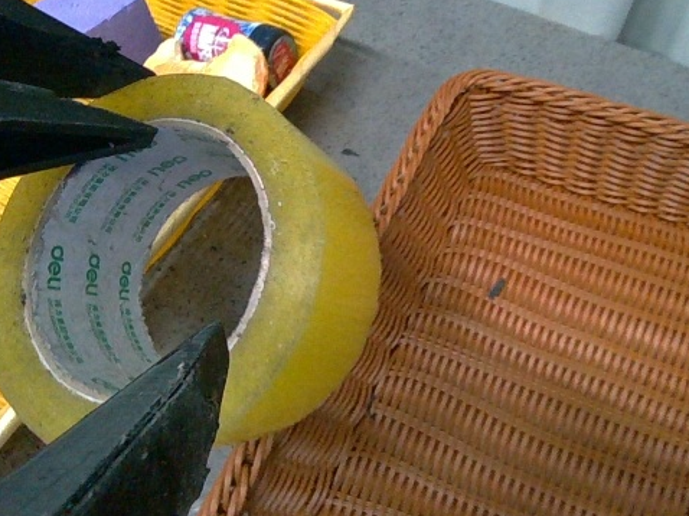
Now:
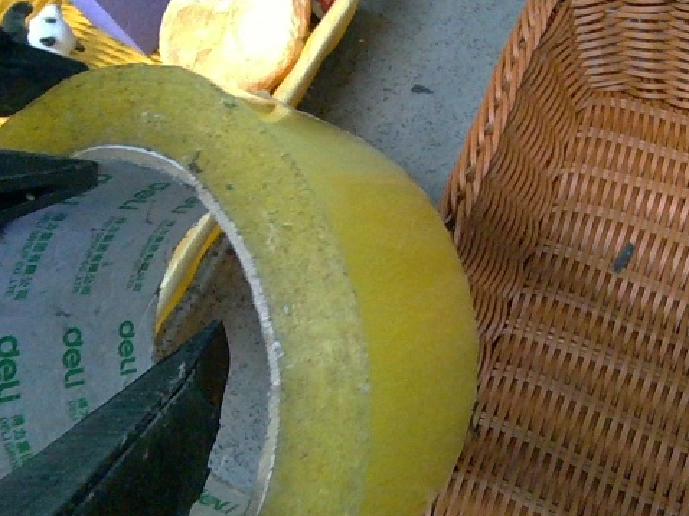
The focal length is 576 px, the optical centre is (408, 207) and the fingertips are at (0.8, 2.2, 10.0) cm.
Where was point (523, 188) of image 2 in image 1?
[424, 229]
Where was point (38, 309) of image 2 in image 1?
[79, 233]
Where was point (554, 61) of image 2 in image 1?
[454, 137]
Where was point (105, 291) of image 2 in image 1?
[119, 235]
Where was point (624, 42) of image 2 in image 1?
[507, 130]
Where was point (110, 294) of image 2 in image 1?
[121, 238]
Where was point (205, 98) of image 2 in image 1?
[240, 94]
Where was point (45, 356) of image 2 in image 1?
[77, 268]
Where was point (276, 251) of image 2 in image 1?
[276, 175]
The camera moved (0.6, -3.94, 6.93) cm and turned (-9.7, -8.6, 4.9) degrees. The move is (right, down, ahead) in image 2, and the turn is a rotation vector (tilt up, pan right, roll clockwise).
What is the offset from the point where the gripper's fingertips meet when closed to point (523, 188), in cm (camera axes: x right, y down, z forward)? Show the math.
In image 1: (424, 229)
Lens distortion: small
With the camera's turn undone = (424, 229) rotated by (9.7, 8.6, -4.9) degrees = (510, 125)
Parallax in y = 125 - 188 = -63 px
Pixels from centre = 125 - 207 = -82 px
Depth = (focal length * move down - pixels from centre * move ahead) / parallax = (576 * (-3.94) - (-82) * 6.93) / (-63) = (-2269.44 - (-568.26)) / (-63) = -1701.18 / (-63) = 27.0 cm
Right of the camera = (x - centre x) * depth / focal length = (523 - 408) * 27.0 / 576 = 5.4 cm
Down from the camera = (y - centre y) * depth / focal length = (188 - 207) * 27.0 / 576 = -0.9 cm
From the fingertips = (right, down, depth) - fingertips = (5.4, -0.9, 27.0) - (0.8, 2.2, 10.0) = (4.6, -3.1, 17.0) cm
Would the fingertips close on that exact spot? no
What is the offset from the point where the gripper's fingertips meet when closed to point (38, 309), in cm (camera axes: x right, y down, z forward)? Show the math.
In image 1: (79, 233)
Lens distortion: small
With the camera's turn undone = (79, 233) rotated by (9.7, 8.6, -4.9) degrees = (184, 159)
Parallax in y = 159 - 309 = -150 px
Pixels from centre = 159 - 207 = -48 px
Depth = (focal length * move down - pixels from centre * move ahead) / parallax = (576 * (-3.94) - (-48) * 6.93) / (-150) = (-2269.44 - (-332.64)) / (-150) = -1936.8 / (-150) = 12.9 cm
Right of the camera = (x - centre x) * depth / focal length = (38 - 408) * 12.9 / 576 = -8.3 cm
Down from the camera = (y - centre y) * depth / focal length = (309 - 207) * 12.9 / 576 = 2.3 cm
From the fingertips = (right, down, depth) - fingertips = (-8.3, 2.3, 12.9) - (0.8, 2.2, 10.0) = (-9.1, 0.1, 2.9) cm
Would the fingertips close on that exact spot? no
